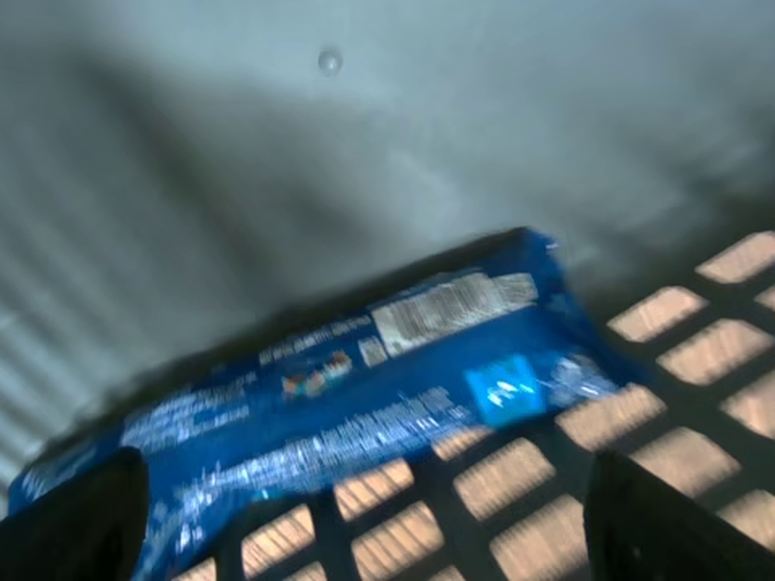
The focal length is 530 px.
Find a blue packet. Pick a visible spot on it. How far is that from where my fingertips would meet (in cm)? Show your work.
Where the fingertips would meet: at (354, 477), depth ≈ 9.5 cm
Blue packet: at (325, 402), depth ≈ 15.1 cm
Forward = object depth − fingertip depth = 15.1 − 9.5 = 5.6 cm
Right of the fingertips ≈ -0.9 cm
Down from the fingertips ≈ -0.2 cm
Distance = √(forward² + right² + down²) = √(5.6² + (-0.9)² + (-0.2)²) = 5.7 cm
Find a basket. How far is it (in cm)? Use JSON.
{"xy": [746, 402], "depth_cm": 13.7}
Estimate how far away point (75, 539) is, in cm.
6.9
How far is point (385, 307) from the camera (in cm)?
16.3
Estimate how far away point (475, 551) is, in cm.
13.9
